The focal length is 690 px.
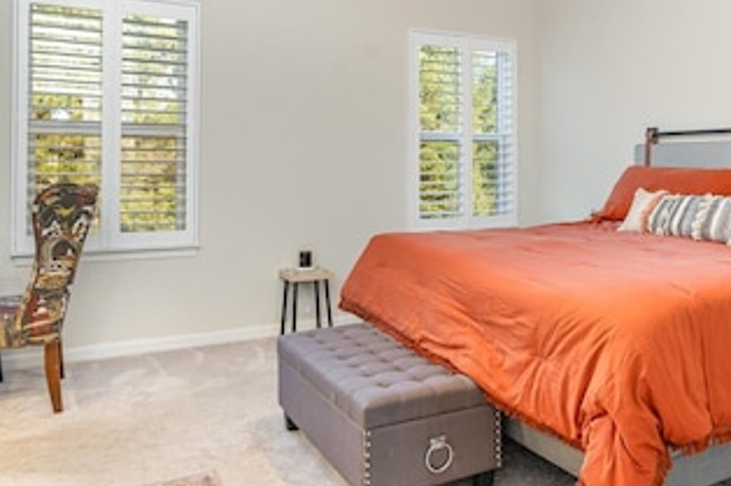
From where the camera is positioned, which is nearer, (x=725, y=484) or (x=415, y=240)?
(x=725, y=484)

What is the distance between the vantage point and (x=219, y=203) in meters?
4.85

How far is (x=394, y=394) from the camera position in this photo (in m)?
2.36

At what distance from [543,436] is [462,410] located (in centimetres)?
30

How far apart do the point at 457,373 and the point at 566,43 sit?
3771 millimetres

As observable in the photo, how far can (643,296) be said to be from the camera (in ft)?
6.76

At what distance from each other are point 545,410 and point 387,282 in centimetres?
128

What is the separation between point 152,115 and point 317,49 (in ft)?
4.02

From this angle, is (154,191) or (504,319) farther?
(154,191)

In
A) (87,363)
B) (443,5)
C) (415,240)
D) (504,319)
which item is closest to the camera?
(504,319)

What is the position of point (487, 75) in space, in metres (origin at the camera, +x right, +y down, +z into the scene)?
(1.06, -1.44, 5.68)

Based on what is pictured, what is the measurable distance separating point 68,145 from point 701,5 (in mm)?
4093

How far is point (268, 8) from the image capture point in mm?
4838

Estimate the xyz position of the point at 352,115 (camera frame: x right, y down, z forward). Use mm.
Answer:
(-75, -976, 5175)

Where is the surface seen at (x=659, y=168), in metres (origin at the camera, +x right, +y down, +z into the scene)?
(1.90, -0.47, 4.17)

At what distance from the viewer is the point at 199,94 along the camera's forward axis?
4.71m

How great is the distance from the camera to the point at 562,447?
91.2 inches

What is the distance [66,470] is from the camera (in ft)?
9.90

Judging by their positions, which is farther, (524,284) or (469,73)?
(469,73)

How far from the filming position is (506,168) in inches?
228

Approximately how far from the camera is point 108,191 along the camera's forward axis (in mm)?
4589

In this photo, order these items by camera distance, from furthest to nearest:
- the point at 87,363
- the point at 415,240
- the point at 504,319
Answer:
1. the point at 87,363
2. the point at 415,240
3. the point at 504,319

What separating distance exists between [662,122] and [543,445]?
2.92 m
